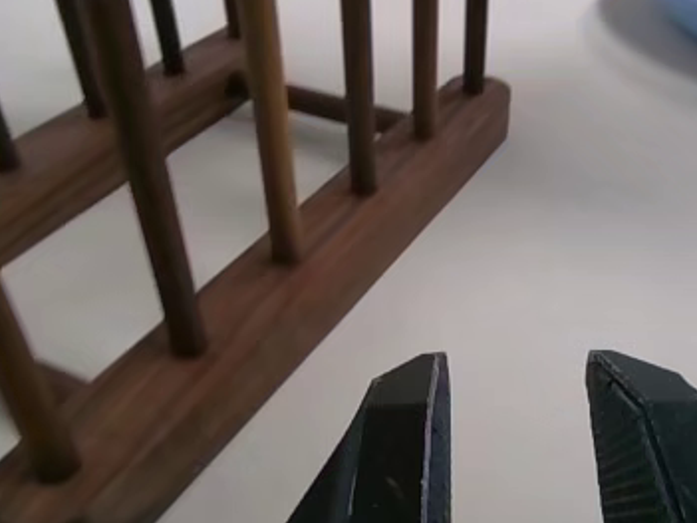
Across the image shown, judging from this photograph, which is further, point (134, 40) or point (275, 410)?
point (275, 410)

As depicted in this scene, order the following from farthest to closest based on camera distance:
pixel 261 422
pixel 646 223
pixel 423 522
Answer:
1. pixel 646 223
2. pixel 261 422
3. pixel 423 522

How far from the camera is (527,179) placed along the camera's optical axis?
268 millimetres

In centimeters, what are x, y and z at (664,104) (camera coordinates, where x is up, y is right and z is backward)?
(6.4, 12.7, -30.7)

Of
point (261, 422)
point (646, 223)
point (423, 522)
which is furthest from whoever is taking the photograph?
point (646, 223)

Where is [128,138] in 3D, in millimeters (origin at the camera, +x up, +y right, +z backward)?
(22, -39, -146)

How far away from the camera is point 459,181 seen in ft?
0.86

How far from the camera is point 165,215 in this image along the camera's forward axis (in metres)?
0.16

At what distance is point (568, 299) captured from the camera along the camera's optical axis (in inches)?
8.57

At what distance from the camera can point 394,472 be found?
2.86 inches

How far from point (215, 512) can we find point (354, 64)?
11.3 centimetres

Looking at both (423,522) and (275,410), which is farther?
(275,410)

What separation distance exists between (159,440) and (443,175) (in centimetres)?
12.8

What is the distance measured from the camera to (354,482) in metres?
0.07

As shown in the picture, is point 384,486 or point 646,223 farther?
point 646,223

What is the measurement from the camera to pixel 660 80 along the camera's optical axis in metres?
0.33

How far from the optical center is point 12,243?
0.795 ft

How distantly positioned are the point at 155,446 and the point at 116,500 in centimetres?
1.3

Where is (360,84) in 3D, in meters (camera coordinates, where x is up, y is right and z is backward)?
(0.045, 0.004, -0.207)

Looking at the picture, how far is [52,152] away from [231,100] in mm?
75

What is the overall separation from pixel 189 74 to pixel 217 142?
2.7 centimetres

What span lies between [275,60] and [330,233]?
0.184ft

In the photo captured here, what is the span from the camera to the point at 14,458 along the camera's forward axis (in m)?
0.16
